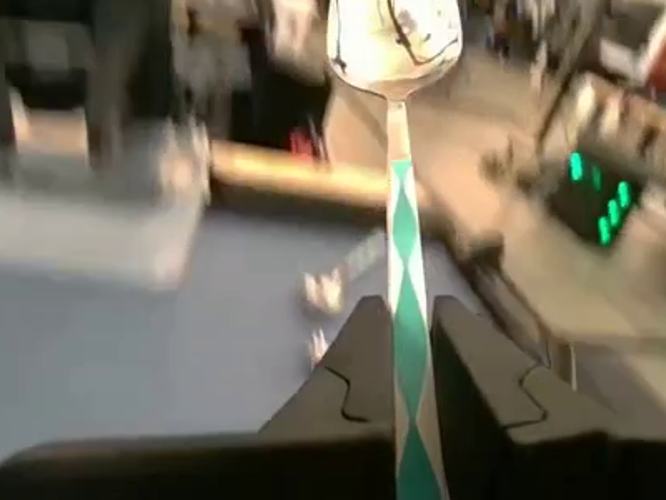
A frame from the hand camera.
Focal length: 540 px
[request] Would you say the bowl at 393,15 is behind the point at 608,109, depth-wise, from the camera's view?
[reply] No
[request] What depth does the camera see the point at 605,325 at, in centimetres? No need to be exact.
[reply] The depth is 239 centimetres.
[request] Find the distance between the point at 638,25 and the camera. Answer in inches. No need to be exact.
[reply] 137 inches or so.
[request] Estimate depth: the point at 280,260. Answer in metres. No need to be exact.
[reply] 0.52 metres, roughly.
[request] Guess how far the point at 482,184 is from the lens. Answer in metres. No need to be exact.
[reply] Around 3.69 metres.
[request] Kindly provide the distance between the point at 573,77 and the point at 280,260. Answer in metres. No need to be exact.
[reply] ~3.96 metres
